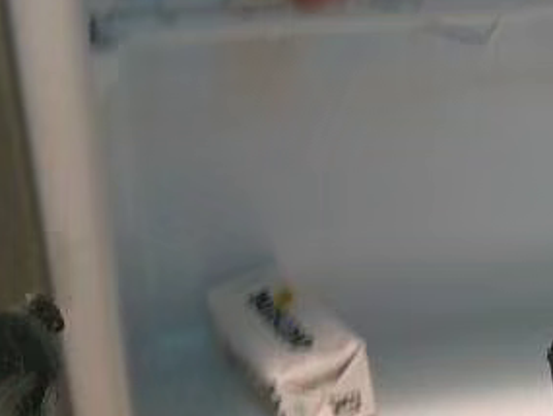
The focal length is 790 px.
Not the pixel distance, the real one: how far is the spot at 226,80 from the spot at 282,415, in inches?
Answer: 6.0 inches
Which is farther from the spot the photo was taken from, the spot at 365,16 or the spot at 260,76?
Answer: the spot at 260,76
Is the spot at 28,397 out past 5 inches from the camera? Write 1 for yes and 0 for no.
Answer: 0
